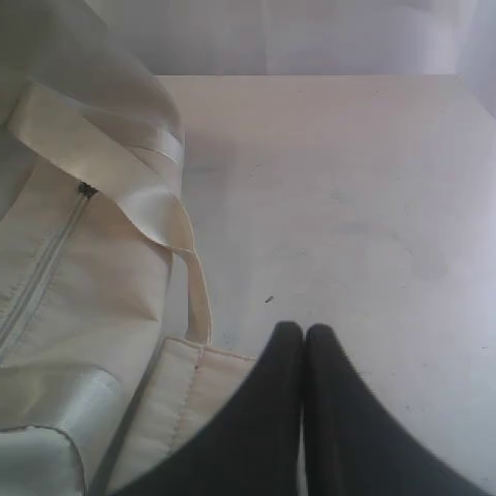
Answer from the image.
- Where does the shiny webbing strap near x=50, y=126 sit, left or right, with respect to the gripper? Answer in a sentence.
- The shiny webbing strap near x=50, y=126 is positioned to the gripper's left.
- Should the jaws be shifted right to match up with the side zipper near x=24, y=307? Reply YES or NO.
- NO
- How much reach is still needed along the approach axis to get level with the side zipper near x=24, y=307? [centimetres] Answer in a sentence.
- Depth-wise, along the approach, the side zipper near x=24, y=307 lies in front of the fingers by 12.2 centimetres.
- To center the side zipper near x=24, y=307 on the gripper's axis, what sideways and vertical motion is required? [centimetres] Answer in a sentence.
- The alignment correction needed for the side zipper near x=24, y=307 in the gripper's frame is 13.6 centimetres left and 5.3 centimetres down.
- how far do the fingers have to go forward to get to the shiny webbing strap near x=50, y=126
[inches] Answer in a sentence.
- The fingertips would draw even with the shiny webbing strap near x=50, y=126 after a forward move of 9.3 inches.
